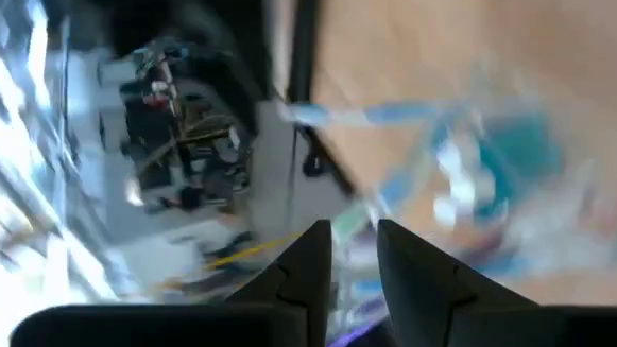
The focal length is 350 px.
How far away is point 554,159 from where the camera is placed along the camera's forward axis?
0.849 ft

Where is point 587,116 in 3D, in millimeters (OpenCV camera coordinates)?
(195, -40, 230)

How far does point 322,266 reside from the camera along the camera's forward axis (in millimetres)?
76

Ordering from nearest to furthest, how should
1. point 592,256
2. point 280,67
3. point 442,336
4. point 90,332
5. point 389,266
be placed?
point 90,332 → point 442,336 → point 389,266 → point 592,256 → point 280,67

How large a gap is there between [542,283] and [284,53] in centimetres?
56.0

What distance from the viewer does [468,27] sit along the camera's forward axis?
298 millimetres

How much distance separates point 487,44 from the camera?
286 millimetres

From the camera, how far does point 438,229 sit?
0.408 m

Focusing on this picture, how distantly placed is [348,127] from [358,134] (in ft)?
0.085

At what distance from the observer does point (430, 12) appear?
1.093ft

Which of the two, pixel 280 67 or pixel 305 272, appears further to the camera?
pixel 280 67

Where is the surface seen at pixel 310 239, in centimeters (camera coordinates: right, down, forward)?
(0.1, 1.7, 9.0)

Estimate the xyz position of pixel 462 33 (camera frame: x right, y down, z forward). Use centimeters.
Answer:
(14.1, -12.8, 30.6)

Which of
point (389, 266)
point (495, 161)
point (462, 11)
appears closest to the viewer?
point (389, 266)

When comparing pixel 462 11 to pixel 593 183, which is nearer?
pixel 593 183

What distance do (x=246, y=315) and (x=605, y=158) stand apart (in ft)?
0.938

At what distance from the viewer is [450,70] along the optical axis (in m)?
0.328

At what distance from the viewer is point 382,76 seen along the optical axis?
1.405 feet

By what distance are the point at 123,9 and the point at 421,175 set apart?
1.098 ft

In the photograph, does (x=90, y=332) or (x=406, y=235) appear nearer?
(x=90, y=332)

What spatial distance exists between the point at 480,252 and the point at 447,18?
0.216 meters

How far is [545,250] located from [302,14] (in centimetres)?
47.4

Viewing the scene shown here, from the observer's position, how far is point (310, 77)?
61.6 cm
